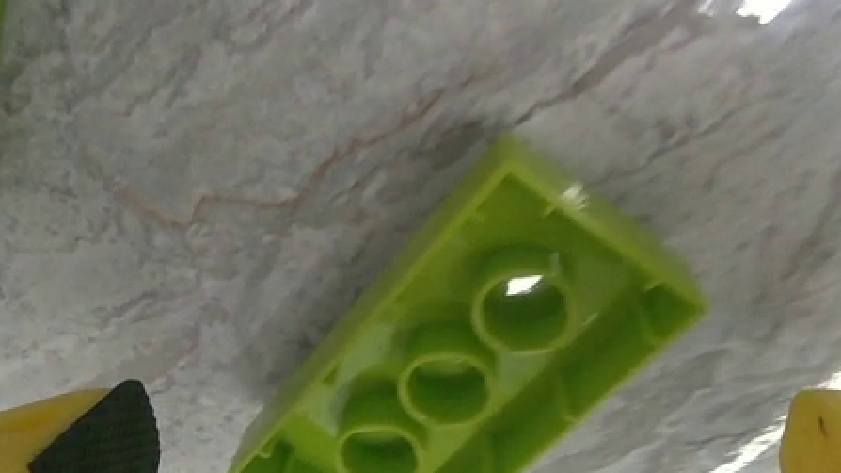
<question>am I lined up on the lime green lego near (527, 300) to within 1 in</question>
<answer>Yep.</answer>
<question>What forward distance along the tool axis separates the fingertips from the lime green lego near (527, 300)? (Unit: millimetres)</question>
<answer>11 mm in the pointing direction.</answer>
